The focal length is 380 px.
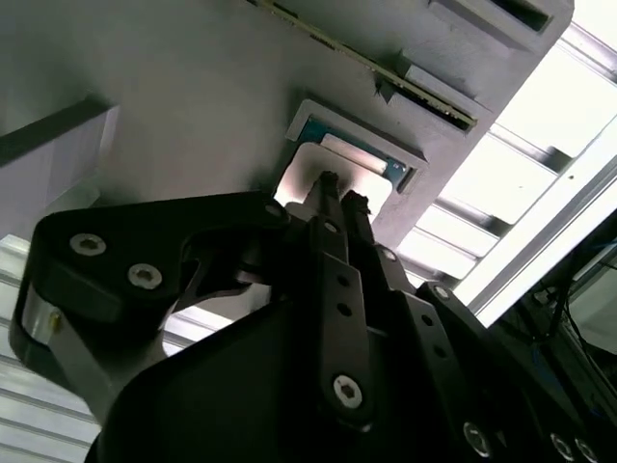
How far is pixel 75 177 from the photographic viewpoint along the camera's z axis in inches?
6.06

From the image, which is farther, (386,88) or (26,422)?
(26,422)

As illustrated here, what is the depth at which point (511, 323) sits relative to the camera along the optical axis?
1002 millimetres

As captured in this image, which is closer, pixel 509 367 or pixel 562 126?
pixel 509 367

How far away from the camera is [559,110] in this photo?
0.523 ft

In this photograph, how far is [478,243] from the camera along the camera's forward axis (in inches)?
7.74

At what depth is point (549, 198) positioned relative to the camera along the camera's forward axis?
0.18 m

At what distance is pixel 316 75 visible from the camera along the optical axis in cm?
15.0

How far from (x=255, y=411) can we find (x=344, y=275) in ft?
0.14

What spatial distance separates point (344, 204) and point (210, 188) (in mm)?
66

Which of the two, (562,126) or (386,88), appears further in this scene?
(562,126)

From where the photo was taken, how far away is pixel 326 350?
69 mm

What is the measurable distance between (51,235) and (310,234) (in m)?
0.07

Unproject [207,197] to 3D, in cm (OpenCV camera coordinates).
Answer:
(-2.7, -0.9, 10.4)

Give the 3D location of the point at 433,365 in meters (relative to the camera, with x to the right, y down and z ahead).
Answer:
(0.026, 0.028, 0.078)

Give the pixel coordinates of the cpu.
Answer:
[367,178]

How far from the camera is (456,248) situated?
199mm

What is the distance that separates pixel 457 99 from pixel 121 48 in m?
0.13
